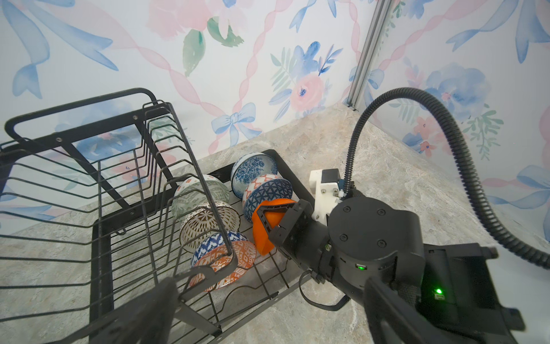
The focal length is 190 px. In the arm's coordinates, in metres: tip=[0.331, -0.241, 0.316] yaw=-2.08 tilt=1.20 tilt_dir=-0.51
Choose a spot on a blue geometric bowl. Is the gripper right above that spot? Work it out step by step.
Blue geometric bowl: at (267, 193)
Going straight down, the gripper lands at: (269, 340)
Gap right in the picture ~ -0.002 m
Gap up in the picture ~ 0.202 m
Picture right, in the arm's axes = (cos(yaw), sin(yaw)) = (cos(-2.08), sin(-2.08)) = (-0.487, -0.873)
Picture up, in the arm's axes = (-sin(yaw), cos(yaw)) = (0.873, -0.487)
Move = gap right * picture right + gap up * picture up = -0.002 * (-0.487, -0.873) + 0.202 * (0.873, -0.487) = (0.177, -0.097) m
New position = tip + move = (0.331, -0.241) + (0.177, -0.097) = (0.508, -0.338) m
Distance to move = sqrt(0.177**2 + (-0.097)**2) = 0.202 m
Lined up (within 0.02 m)? 0.202 >= 0.02, so no
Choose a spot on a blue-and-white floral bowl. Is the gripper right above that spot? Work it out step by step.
Blue-and-white floral bowl: at (252, 170)
Going straight down, the gripper lands at: (269, 340)
Gap right in the picture ~ -0.036 m
Gap up in the picture ~ 0.278 m
Picture right, in the arm's axes = (cos(yaw), sin(yaw)) = (cos(-2.08), sin(-2.08)) = (-0.487, -0.873)
Picture up, in the arm's axes = (-sin(yaw), cos(yaw)) = (0.873, -0.487)
Move = gap right * picture right + gap up * picture up = -0.036 * (-0.487, -0.873) + 0.278 * (0.873, -0.487) = (0.260, -0.104) m
New position = tip + move = (0.331, -0.241) + (0.260, -0.104) = (0.591, -0.345) m
Distance to move = sqrt(0.260**2 + (-0.104)**2) = 0.280 m
Lined up (within 0.02 m)? 0.280 >= 0.02, so no
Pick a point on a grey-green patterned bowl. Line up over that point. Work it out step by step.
Grey-green patterned bowl: at (196, 196)
Going straight down, the gripper lands at: (269, 340)
Gap right in the picture ~ -0.139 m
Gap up in the picture ~ 0.197 m
Picture right, in the arm's axes = (cos(yaw), sin(yaw)) = (cos(-2.08), sin(-2.08)) = (-0.487, -0.873)
Picture up, in the arm's axes = (-sin(yaw), cos(yaw)) = (0.873, -0.487)
Move = gap right * picture right + gap up * picture up = -0.139 * (-0.487, -0.873) + 0.197 * (0.873, -0.487) = (0.240, 0.025) m
New position = tip + move = (0.331, -0.241) + (0.240, 0.025) = (0.571, -0.216) m
Distance to move = sqrt(0.240**2 + 0.025**2) = 0.241 m
Lined up already (within 0.02 m)? 0.241 >= 0.02, so no
